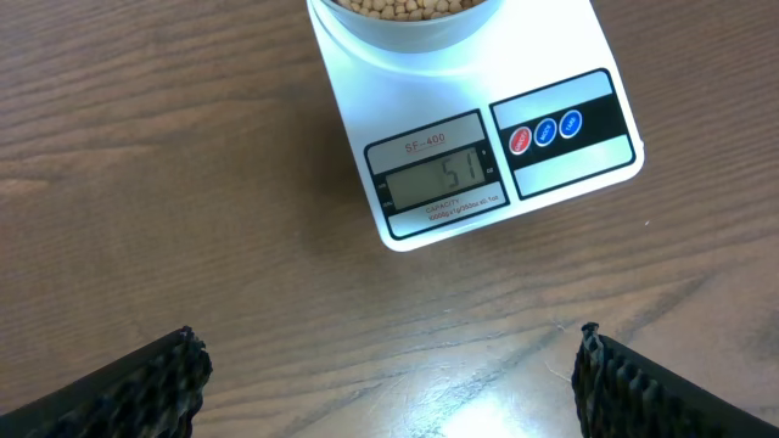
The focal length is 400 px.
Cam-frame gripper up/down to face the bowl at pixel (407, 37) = Up
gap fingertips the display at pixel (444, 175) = 138mm
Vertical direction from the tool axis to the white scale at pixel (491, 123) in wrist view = Up
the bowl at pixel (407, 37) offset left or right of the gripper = Right by 7mm
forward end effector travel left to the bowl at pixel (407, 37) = 132mm
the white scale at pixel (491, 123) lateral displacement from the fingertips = Right by 54mm
